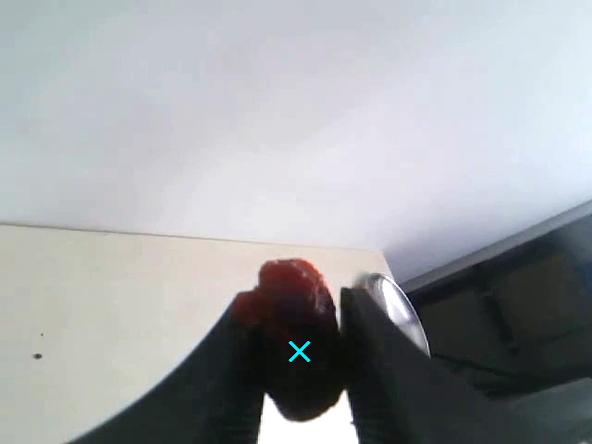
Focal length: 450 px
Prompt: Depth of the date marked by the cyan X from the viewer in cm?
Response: 10

